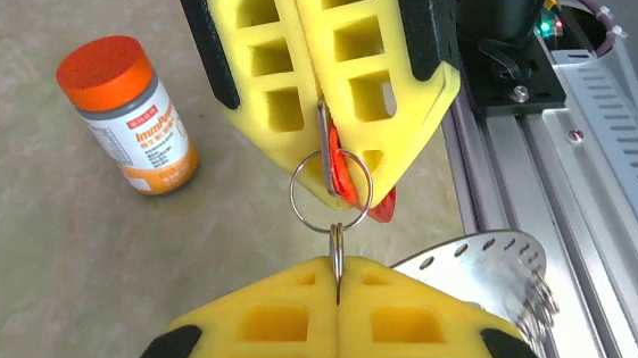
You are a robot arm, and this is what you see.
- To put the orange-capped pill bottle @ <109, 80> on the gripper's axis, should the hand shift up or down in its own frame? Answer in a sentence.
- For pointing at the orange-capped pill bottle @ <109, 80>, the required vertical shift in the gripper's frame is down.
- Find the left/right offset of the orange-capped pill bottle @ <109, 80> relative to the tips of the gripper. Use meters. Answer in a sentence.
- The arm's lateral step to align the jaws with the orange-capped pill bottle @ <109, 80> is 0.131 meters to the left.
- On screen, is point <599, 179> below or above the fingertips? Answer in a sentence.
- In the picture, point <599, 179> is above the fingertips.
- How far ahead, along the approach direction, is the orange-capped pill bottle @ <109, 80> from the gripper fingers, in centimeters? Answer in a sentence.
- To be level with the orange-capped pill bottle @ <109, 80>, the gripper must still advance 15.9 centimeters.
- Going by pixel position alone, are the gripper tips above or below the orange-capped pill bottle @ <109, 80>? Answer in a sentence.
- In the frame, the gripper tips are below the orange-capped pill bottle @ <109, 80>.
